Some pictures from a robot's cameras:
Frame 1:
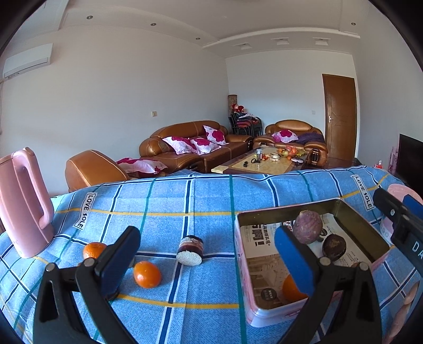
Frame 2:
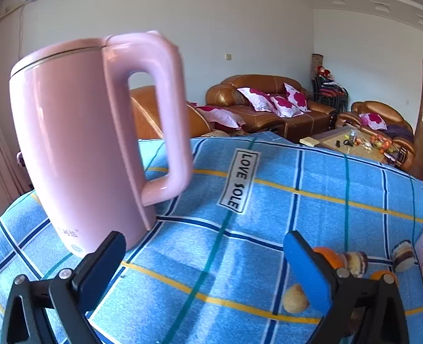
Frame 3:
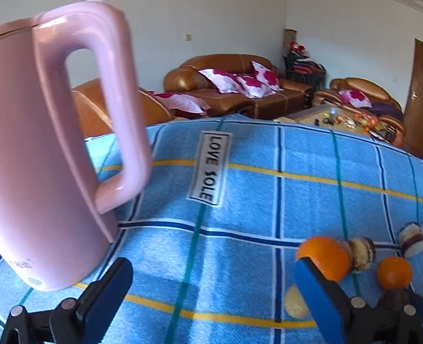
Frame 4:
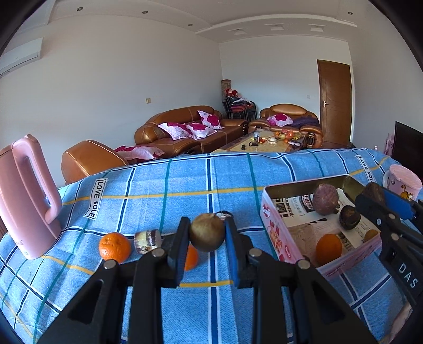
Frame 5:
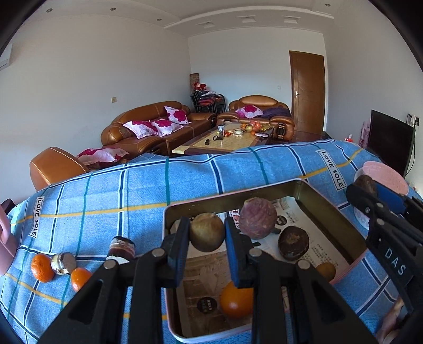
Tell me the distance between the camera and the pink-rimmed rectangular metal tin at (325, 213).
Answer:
approximately 17 cm
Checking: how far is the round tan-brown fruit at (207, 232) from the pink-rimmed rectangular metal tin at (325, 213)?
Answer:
approximately 17 cm
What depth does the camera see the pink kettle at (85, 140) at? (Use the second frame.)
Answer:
approximately 13 cm
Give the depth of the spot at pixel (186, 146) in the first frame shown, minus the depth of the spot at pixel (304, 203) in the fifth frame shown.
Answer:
199 cm
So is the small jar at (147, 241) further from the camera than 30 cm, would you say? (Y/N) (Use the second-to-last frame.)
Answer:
N
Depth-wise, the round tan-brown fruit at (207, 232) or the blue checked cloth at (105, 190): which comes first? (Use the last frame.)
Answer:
the round tan-brown fruit
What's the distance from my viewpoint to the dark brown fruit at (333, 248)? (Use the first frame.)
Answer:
approximately 15 cm
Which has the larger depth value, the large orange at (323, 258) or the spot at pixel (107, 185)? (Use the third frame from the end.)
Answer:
the spot at pixel (107, 185)
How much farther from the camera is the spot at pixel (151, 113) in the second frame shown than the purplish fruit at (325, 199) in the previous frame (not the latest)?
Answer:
70 cm
